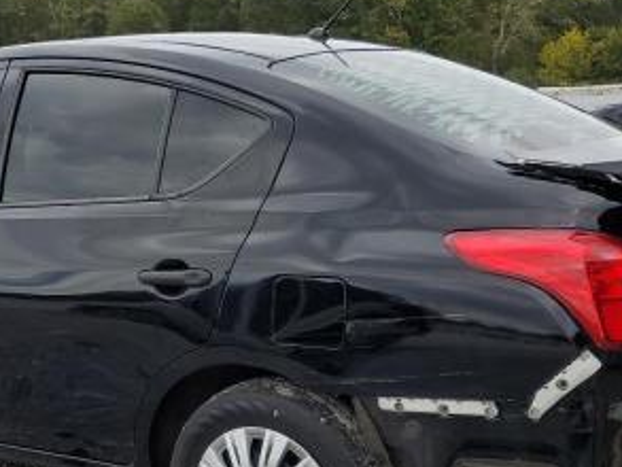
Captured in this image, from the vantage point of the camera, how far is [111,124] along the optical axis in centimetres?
401

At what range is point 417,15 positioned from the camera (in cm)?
7927

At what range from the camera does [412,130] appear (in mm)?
3592

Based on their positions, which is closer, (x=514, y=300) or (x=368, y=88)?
(x=514, y=300)

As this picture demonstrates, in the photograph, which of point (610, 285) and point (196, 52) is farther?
point (196, 52)

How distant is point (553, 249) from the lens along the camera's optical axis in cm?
321

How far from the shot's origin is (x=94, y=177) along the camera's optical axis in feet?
13.0

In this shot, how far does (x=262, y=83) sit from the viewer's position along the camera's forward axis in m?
3.80

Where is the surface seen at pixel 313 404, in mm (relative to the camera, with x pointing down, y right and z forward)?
(497, 7, 3474)

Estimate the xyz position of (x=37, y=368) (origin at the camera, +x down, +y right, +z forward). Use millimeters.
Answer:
(454, -927, 3970)

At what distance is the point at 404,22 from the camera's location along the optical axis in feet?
260

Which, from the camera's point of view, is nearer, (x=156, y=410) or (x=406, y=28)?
(x=156, y=410)

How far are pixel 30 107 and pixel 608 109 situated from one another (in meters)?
18.4

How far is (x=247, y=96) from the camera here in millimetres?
3780

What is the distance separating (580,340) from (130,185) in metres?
1.53

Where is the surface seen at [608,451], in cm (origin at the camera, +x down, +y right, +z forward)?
(58, 78, 322)

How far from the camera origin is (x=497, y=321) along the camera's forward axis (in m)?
3.21

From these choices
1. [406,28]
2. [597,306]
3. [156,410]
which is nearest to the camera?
[597,306]

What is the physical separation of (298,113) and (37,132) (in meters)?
1.04

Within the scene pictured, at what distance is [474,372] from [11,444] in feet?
5.82

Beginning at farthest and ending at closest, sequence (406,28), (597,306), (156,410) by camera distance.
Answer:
1. (406,28)
2. (156,410)
3. (597,306)

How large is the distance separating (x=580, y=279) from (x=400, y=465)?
0.74 metres

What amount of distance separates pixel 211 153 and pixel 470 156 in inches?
32.3
